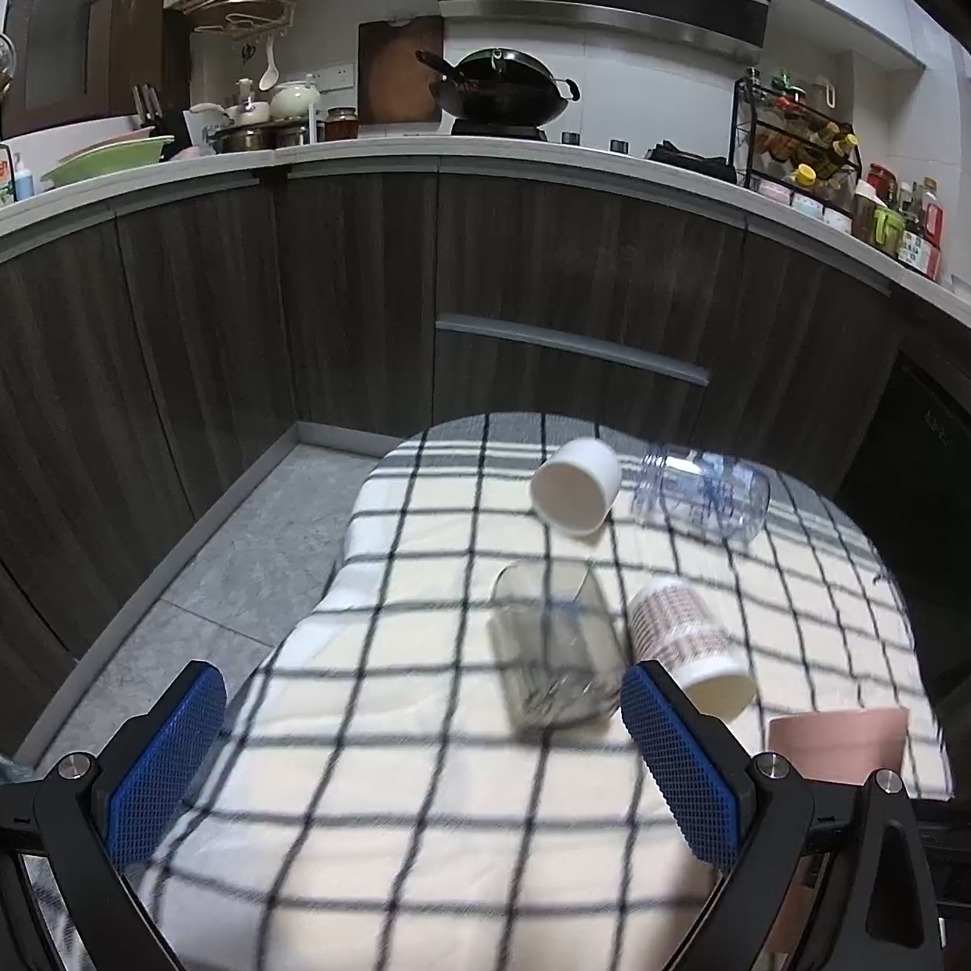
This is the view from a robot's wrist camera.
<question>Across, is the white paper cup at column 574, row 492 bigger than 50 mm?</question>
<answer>yes</answer>
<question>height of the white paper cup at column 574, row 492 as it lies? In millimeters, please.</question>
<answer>65 mm</answer>
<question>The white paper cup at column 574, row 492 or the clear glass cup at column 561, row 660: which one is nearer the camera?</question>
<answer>the clear glass cup</answer>
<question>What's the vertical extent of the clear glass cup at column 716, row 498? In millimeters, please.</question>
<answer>69 mm</answer>
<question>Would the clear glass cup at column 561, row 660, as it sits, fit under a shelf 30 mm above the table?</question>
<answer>no</answer>
